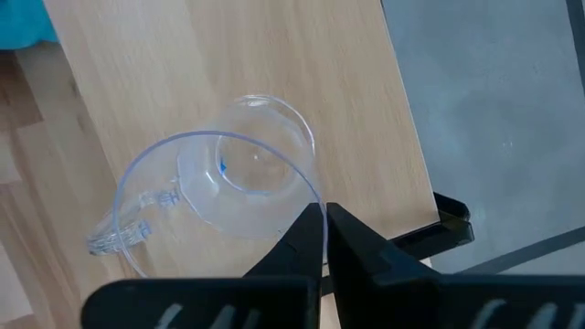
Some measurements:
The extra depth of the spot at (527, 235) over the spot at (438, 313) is 123.2 cm.
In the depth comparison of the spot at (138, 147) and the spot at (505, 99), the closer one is the spot at (138, 147).
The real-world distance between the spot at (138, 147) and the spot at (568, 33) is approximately 159.7 cm.
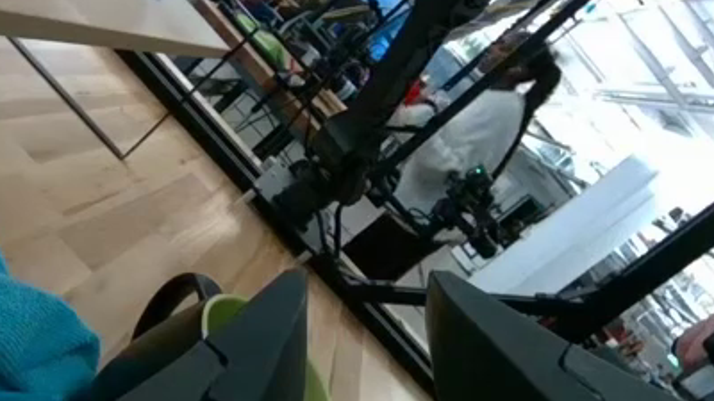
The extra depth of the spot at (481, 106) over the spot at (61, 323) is 40.6 cm.
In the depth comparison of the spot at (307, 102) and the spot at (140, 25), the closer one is the spot at (140, 25).
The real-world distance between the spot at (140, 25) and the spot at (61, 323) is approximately 17.0 cm.
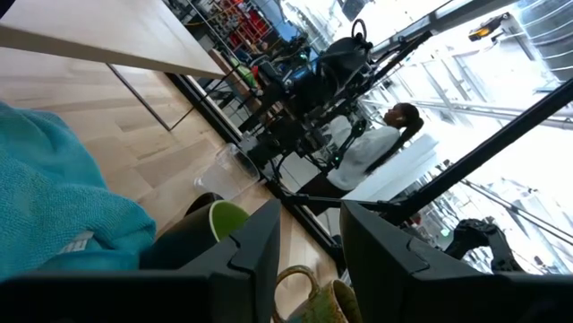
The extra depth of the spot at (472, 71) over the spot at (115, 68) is 319.3 cm.
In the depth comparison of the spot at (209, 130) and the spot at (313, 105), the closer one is the spot at (313, 105).
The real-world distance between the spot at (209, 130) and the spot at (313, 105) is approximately 29.6 cm.
